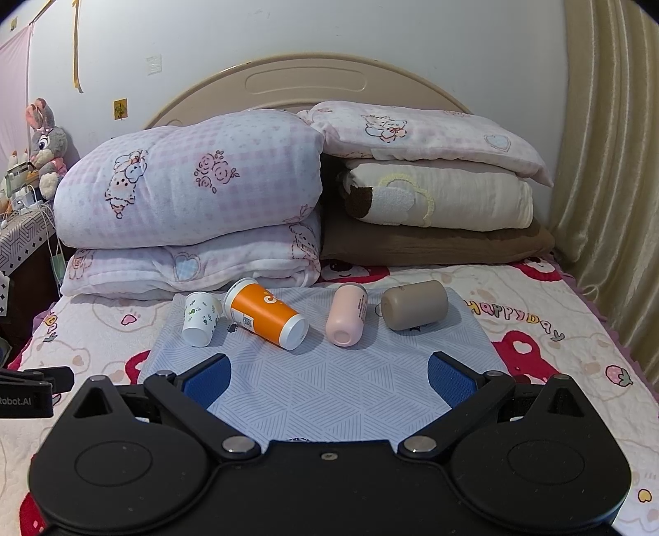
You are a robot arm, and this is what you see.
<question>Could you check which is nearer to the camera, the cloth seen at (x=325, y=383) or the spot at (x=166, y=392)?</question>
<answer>the spot at (x=166, y=392)</answer>
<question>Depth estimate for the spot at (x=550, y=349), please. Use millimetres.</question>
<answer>497mm</answer>
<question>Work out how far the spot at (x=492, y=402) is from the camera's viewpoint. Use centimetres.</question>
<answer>6.8cm</answer>
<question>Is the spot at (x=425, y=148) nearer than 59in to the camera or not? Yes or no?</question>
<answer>yes</answer>
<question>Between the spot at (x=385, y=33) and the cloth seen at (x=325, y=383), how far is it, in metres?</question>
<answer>1.078m</answer>
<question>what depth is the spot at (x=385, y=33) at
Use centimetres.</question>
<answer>76.9cm</answer>
